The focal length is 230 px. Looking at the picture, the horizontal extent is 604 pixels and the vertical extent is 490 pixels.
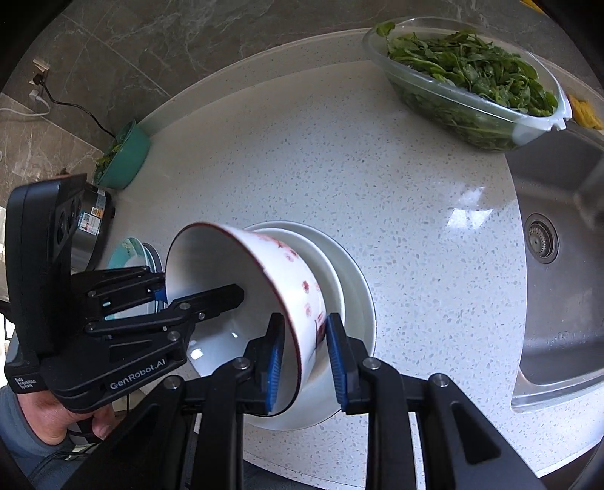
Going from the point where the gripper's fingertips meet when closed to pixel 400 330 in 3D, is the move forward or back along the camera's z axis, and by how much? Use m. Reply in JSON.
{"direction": "forward", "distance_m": 0.035}

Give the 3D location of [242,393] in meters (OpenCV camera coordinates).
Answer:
(-0.020, 0.045, 0.066)

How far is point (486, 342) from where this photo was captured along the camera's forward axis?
130 mm

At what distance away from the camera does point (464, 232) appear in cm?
16.1

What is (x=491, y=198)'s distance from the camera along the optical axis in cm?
15.4

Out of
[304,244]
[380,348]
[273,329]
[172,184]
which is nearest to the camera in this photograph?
[273,329]

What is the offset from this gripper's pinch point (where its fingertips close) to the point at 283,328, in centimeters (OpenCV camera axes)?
(-0.9, -0.4, -2.4)

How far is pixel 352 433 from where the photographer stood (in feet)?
0.51

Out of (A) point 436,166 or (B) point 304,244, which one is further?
(A) point 436,166

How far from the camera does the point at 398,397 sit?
0.06 meters

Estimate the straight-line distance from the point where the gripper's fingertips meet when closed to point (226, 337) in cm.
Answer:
6.1

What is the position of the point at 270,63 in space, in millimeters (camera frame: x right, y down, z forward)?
(-52, -327, 282)

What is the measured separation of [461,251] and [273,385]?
17.4cm

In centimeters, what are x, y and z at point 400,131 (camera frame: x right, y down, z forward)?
(10.8, -13.8, 20.8)

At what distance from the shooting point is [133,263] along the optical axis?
0.985 ft

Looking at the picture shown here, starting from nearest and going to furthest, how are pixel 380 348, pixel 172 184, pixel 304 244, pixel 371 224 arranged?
1. pixel 304 244
2. pixel 380 348
3. pixel 371 224
4. pixel 172 184

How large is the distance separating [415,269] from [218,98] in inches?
18.17

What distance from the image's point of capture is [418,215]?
18.2 centimetres

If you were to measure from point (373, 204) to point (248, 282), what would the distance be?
130 millimetres

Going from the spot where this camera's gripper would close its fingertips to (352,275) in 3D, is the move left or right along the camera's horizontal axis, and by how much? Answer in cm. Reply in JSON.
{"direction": "right", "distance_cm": 3.1}

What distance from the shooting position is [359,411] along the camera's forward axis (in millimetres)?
64

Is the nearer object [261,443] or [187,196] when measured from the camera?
[261,443]

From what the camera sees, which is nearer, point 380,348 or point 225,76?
point 380,348

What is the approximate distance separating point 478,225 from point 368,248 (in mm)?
105

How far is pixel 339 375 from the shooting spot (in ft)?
0.25

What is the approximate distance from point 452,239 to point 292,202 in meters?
0.16

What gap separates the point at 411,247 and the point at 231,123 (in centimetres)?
32.0
